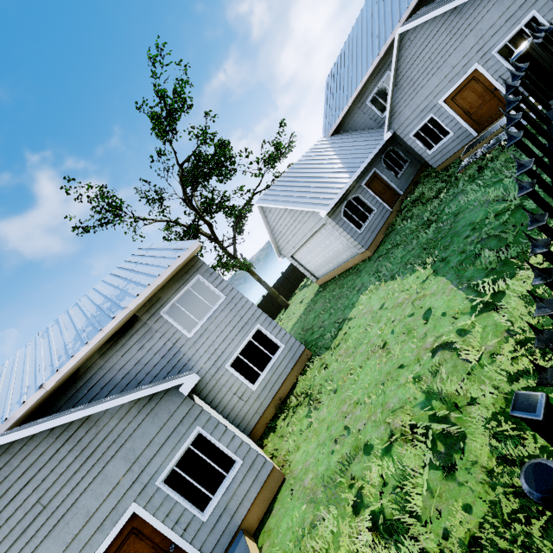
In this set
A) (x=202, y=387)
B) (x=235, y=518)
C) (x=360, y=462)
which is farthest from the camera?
(x=202, y=387)

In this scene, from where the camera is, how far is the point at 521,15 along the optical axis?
9.04 meters

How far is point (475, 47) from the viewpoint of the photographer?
10188mm

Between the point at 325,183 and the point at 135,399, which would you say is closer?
the point at 135,399

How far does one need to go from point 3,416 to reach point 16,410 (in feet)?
1.19

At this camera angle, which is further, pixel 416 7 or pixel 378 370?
pixel 416 7

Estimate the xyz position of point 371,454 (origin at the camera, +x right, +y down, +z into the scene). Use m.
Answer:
(1.79, 3.36, 5.23)

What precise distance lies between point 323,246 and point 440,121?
787cm

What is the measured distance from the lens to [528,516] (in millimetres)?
3111

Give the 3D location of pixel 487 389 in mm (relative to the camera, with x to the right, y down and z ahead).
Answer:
(3208, 1712, 4199)

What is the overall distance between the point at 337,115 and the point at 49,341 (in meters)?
19.5

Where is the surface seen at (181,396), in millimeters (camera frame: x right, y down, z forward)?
(-2267, 2867, 6625)

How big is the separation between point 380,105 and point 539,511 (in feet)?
61.0

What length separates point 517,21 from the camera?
9.19 m

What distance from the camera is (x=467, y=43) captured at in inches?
403

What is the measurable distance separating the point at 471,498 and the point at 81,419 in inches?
281

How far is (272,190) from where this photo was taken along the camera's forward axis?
54.1ft

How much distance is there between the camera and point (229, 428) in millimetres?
6973

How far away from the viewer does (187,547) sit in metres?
5.83

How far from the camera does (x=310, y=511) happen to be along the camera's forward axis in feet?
17.9

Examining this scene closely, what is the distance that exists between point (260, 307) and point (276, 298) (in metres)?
2.16

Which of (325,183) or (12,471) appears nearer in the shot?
(12,471)

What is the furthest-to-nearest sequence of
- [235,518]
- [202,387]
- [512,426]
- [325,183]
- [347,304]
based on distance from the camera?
1. [325,183]
2. [347,304]
3. [202,387]
4. [235,518]
5. [512,426]
